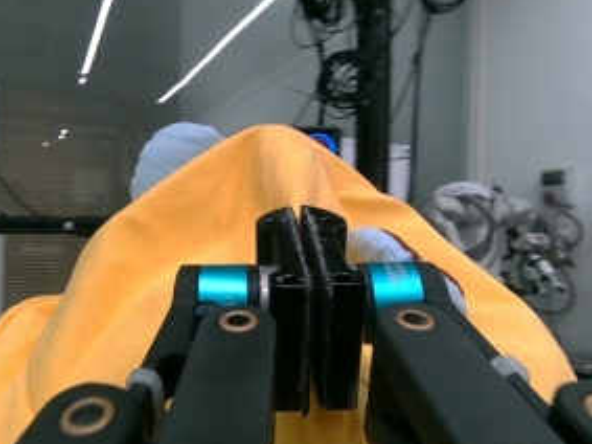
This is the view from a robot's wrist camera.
Out of the point at x=567, y=267 and the point at x=457, y=55, which is closer in? Use a full sentence.
Between the point at x=567, y=267 and the point at x=457, y=55, the one that comes first in depth is the point at x=567, y=267.
Depth reading at the point at x=226, y=30 in feet? Use a full sentence.
The range from the camera to the point at x=226, y=30 is 7.7 ft.
Depth of the point at x=549, y=241 from the viewer in feet? Use a full sentence.
The camera sees the point at x=549, y=241 at a depth of 9.6 ft.
please estimate depth for the point at x=563, y=197
Report lengths in feet. Use a full sentence.
The point at x=563, y=197 lies at roughly 10.4 ft from the camera.
What's the z-distance of the point at x=101, y=141 from the camera in feet? Use a full sentence.
The camera sees the point at x=101, y=141 at a depth of 6.5 ft.
What depth would a depth sensor at the camera report for the point at x=90, y=36 in feet? Use a full sentence.
The depth of the point at x=90, y=36 is 6.4 ft.
